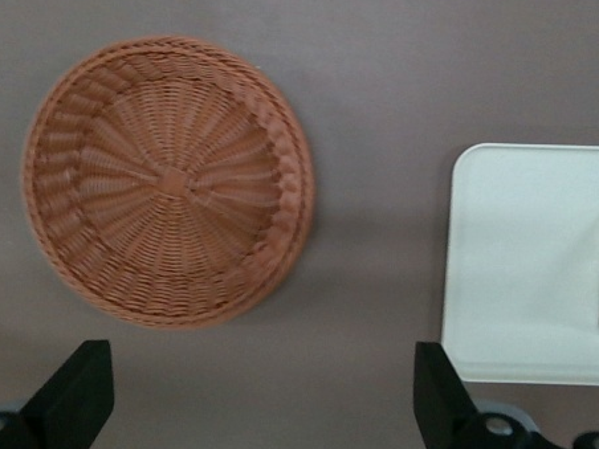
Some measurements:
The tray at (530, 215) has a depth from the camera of 55.0 centimetres.
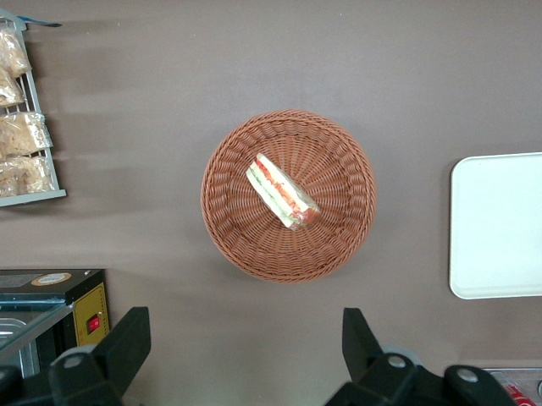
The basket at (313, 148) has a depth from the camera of 57.2 centimetres.
